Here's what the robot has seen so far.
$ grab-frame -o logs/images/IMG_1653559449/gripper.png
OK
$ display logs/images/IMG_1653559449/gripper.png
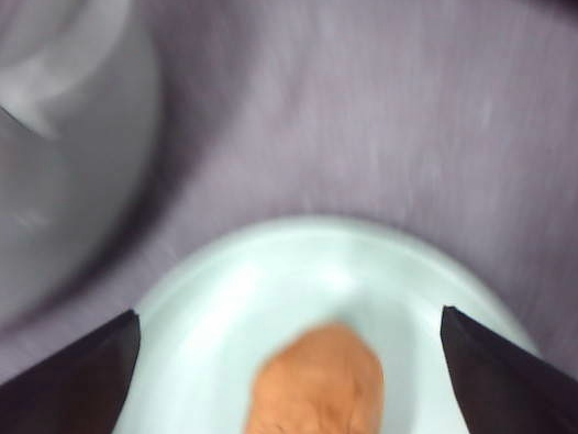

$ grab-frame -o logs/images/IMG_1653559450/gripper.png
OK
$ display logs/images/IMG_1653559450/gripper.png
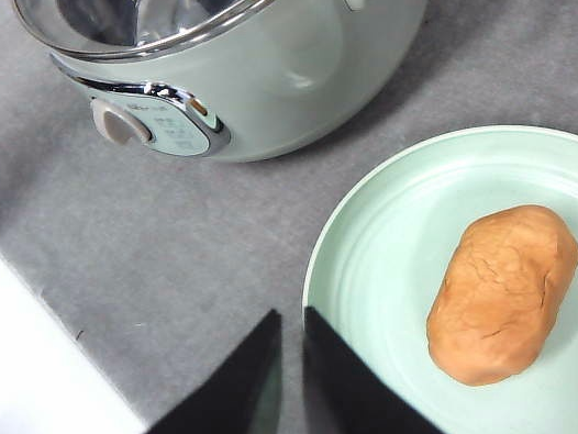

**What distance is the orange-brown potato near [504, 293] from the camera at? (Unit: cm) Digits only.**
21.7

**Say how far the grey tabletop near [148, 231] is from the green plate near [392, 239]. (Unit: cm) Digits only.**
18.5

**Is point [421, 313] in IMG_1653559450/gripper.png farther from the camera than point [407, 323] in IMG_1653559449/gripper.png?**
yep

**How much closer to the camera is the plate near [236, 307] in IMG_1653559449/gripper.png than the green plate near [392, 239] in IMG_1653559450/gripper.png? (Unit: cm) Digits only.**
5.1

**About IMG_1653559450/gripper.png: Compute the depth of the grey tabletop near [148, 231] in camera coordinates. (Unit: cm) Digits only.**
37.5

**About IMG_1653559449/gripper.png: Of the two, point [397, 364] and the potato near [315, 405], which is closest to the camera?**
potato near [315, 405]

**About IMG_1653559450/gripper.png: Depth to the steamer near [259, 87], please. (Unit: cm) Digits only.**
26.4

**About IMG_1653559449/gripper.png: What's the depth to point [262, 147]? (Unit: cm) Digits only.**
28.7

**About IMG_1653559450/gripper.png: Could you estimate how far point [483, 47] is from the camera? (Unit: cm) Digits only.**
32.5

